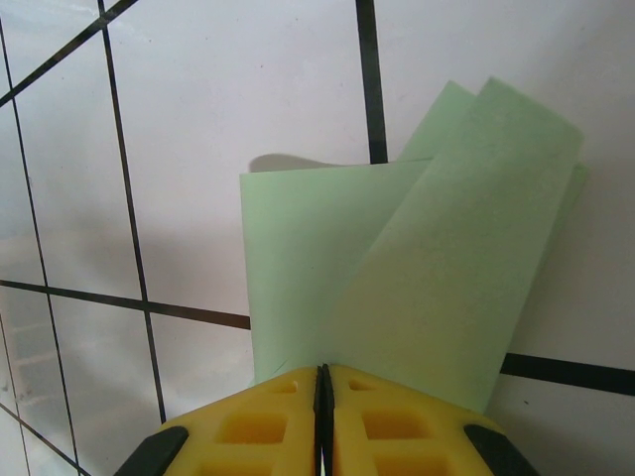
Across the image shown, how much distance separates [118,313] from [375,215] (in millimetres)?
125

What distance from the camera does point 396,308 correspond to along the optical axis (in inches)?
3.10

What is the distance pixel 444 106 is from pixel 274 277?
0.184 ft

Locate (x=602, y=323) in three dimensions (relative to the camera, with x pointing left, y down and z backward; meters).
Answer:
(-0.043, 0.012, -0.059)

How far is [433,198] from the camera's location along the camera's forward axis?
0.071 meters

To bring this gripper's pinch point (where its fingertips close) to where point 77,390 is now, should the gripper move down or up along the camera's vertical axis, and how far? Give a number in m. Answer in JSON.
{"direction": "down", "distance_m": 0.041}

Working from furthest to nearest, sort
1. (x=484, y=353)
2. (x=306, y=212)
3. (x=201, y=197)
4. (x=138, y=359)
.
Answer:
1. (x=138, y=359)
2. (x=201, y=197)
3. (x=306, y=212)
4. (x=484, y=353)

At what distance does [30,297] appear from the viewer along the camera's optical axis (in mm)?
222

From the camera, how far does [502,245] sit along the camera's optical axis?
0.065 m

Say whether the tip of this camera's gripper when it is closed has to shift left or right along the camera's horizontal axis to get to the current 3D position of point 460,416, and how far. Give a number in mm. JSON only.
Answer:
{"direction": "right", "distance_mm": 22}

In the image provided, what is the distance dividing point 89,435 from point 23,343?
0.298 feet

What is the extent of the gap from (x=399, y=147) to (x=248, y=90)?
1.72 inches

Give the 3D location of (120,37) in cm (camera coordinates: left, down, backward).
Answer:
(6.5, -6.7, -12.7)

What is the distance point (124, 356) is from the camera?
0.159m

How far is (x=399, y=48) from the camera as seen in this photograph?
72 mm

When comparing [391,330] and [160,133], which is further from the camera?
[160,133]

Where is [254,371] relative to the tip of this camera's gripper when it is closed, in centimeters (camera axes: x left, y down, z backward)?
(2.0, 0.2, -1.7)

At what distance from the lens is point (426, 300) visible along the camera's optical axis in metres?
0.075

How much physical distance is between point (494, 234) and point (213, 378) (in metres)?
0.096

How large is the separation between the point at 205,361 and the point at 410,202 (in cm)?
8.6

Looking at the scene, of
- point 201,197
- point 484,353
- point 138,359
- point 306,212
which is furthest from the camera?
point 138,359

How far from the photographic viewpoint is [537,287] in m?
0.064

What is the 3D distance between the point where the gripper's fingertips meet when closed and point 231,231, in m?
0.047

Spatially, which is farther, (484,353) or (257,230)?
(257,230)

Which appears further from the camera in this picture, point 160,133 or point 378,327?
point 160,133

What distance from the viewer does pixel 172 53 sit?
0.368ft

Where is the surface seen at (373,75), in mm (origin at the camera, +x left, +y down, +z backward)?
(-11, -32, -76)
